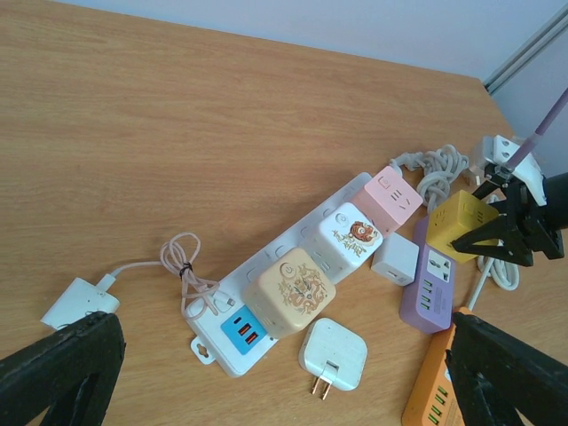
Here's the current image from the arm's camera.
If a horizontal line sweeps up the photo from its bottom edge, which would it touch first, the yellow socket cube seen at <462, 213> or the purple power strip seen at <427, 297>? the purple power strip
Would the purple power strip seen at <427, 297> survive a crop that discards the right half of the image? no
If the white adapter seen at <332, 352> were packed so it is in the same image column as the yellow socket cube seen at <462, 213>, would that mean pushing it right? yes
Would pushing the white adapter seen at <332, 352> to the right, as seen from the camera, move it toward the purple power strip seen at <427, 297>? yes
Looking at a transparency of this image from the side where it reads correctly, is the white plug seen at <82, 299> to the right or left? left
Would lifting the white plug seen at <82, 299> straight up in the picture leave it on the left side of the image? yes
